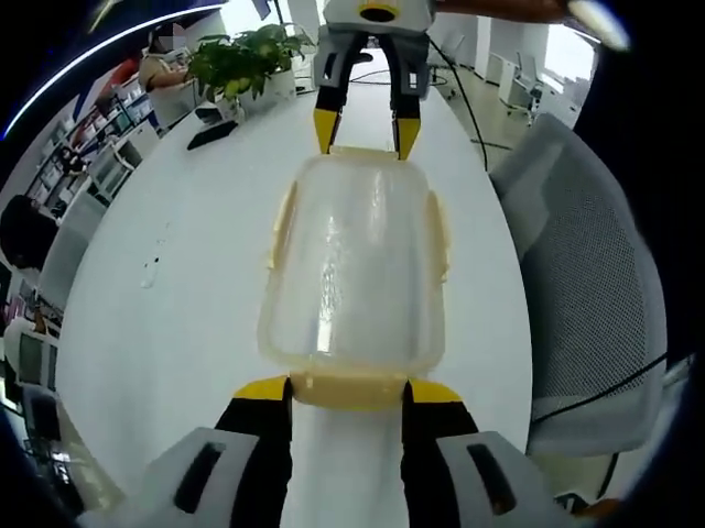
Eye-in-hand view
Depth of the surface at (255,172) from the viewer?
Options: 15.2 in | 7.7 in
15.2 in
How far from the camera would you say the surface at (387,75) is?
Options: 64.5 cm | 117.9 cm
64.5 cm
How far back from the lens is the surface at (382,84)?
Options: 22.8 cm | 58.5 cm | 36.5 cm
58.5 cm
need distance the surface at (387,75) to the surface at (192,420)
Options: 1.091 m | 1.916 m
1.091 m
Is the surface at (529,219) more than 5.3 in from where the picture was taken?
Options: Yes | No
Yes
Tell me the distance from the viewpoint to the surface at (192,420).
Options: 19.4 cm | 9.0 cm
19.4 cm
